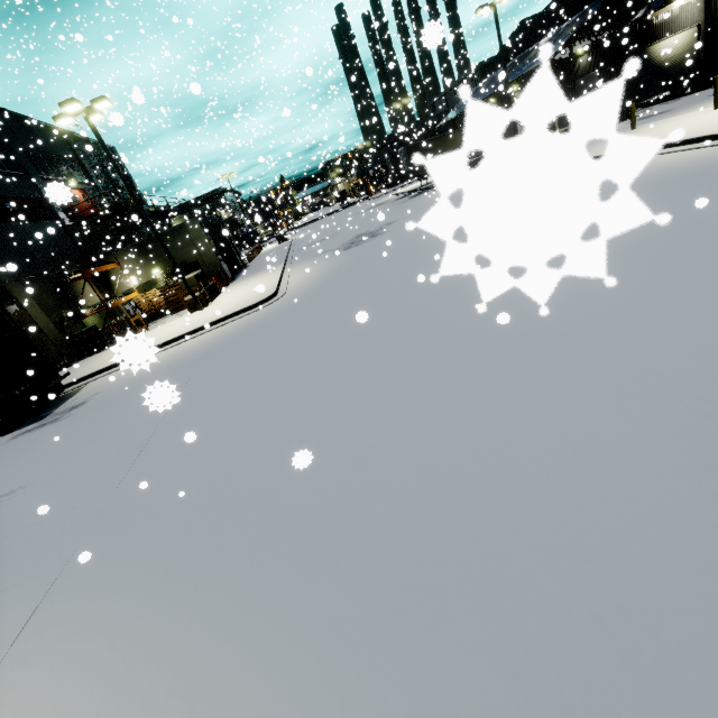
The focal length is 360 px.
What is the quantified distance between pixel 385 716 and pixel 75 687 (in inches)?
117

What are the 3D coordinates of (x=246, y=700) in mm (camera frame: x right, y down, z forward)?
(-827, 2505, 2633)

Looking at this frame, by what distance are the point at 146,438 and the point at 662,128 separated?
2266 cm

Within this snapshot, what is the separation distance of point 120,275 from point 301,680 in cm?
2977

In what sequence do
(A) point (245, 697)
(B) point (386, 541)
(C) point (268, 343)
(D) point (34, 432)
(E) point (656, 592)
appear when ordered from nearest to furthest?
(E) point (656, 592) → (A) point (245, 697) → (B) point (386, 541) → (C) point (268, 343) → (D) point (34, 432)

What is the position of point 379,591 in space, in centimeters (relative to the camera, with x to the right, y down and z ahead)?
(17, 192, 296)

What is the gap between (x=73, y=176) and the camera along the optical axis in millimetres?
27875

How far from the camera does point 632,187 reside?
10422 millimetres

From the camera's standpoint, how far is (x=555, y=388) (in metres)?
4.29

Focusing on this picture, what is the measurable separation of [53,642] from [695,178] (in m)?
14.9

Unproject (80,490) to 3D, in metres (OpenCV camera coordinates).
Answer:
(-5.17, 2.45, 6.66)

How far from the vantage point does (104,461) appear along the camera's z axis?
7.41m

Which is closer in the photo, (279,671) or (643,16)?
(279,671)

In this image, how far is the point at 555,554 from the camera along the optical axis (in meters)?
2.71

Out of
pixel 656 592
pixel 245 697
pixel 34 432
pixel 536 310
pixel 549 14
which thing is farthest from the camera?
pixel 549 14

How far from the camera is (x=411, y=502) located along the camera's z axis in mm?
3621

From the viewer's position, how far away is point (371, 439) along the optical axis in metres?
4.78

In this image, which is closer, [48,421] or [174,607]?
[174,607]

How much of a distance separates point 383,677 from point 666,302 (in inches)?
222

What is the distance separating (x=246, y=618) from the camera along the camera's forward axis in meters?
3.21

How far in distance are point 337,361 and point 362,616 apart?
5.00 meters

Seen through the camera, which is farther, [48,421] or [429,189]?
[429,189]

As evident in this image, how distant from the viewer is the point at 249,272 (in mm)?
28875
